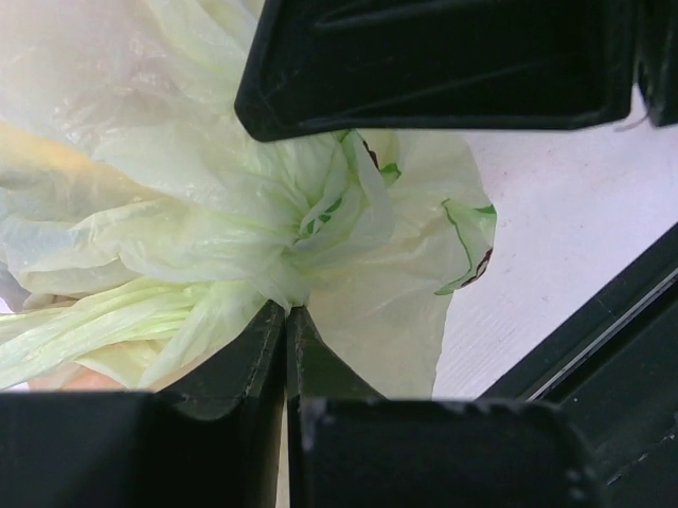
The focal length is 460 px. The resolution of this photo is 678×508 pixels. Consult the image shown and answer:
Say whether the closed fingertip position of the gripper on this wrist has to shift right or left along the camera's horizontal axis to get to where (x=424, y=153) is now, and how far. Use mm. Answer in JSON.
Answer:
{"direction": "right", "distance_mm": 49}

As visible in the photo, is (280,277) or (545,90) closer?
(545,90)

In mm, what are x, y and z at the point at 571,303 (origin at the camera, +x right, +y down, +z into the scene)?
(133, 28, 273)

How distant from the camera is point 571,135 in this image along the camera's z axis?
0.839 feet

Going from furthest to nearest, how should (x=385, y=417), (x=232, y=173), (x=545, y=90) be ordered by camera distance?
(x=232, y=173), (x=545, y=90), (x=385, y=417)

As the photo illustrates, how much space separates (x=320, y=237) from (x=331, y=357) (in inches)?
1.85

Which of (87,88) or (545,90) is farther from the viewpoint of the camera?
(87,88)

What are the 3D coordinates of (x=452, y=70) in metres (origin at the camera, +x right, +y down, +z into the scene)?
(0.021, -0.035, 0.089)

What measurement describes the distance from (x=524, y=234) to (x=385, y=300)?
140 millimetres

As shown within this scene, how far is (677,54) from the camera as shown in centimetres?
6.6

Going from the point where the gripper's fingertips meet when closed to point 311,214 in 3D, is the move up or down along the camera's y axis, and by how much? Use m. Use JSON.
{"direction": "up", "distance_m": 0.030}

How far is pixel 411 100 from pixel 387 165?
6.5 cm

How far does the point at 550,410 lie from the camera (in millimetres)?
34

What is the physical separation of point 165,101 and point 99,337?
0.264ft

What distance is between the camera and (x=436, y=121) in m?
0.09

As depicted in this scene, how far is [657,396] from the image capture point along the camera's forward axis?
0.929 ft

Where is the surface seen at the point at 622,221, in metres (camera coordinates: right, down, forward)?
(0.157, -0.018, 0.266)

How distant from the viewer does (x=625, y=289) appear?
0.27 metres

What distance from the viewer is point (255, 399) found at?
0.248 ft

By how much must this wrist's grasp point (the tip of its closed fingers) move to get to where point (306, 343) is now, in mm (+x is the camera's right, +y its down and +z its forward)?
(10, 2, -44)

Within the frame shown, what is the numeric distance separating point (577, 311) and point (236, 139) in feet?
0.76

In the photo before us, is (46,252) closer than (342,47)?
No

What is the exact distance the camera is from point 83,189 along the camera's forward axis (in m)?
0.16

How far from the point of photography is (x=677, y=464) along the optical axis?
11.41 inches

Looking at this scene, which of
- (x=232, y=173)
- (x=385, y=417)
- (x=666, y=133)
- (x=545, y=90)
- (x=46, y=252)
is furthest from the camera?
(x=666, y=133)

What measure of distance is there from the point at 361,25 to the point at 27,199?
147 millimetres

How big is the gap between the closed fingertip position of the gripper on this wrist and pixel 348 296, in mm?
21
